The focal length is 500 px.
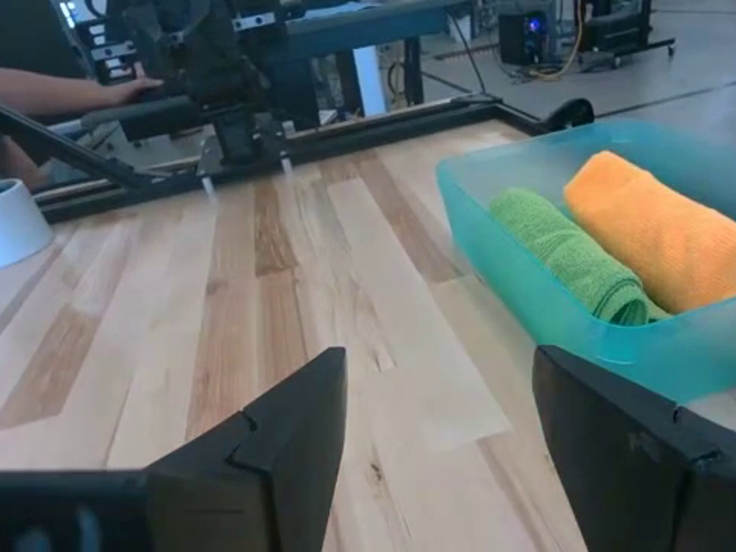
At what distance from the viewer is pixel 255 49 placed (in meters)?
0.54

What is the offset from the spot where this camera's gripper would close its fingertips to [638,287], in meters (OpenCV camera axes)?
(0.121, -0.013, 0.135)

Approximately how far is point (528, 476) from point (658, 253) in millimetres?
168

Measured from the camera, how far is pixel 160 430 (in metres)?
0.30

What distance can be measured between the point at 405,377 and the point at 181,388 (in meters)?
0.15

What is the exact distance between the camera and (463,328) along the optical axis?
1.072 ft

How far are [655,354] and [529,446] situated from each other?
0.240 feet

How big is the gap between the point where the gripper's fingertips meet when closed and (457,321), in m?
0.23

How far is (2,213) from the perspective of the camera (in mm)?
562

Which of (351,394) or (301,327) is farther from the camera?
(301,327)

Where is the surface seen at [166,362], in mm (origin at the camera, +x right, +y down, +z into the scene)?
(-143, 62, 360)

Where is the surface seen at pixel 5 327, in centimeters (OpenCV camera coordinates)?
(-32.0, 4.5, 45.1)

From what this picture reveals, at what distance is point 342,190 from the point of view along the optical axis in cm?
58.6

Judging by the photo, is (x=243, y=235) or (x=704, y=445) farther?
(x=243, y=235)

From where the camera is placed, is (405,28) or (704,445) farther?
(405,28)

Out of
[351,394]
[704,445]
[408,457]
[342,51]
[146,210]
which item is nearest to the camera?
[704,445]

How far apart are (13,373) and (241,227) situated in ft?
0.80

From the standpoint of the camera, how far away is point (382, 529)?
0.22 m

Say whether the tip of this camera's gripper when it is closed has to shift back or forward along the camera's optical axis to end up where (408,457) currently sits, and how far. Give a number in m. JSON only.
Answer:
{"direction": "forward", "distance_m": 0.140}

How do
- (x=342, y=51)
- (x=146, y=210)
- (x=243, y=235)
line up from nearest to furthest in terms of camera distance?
(x=243, y=235)
(x=146, y=210)
(x=342, y=51)

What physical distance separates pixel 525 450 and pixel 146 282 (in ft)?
1.24

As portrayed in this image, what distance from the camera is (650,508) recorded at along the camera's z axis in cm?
6.5

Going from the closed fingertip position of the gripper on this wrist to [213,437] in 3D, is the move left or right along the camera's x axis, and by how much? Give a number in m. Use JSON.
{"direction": "left", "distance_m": 0.036}

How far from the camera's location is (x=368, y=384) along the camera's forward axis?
300mm

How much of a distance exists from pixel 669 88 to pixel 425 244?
12.631 feet

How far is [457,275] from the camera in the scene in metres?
0.38

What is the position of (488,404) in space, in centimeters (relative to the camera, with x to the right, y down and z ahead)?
(6.6, 7.0, 26.8)
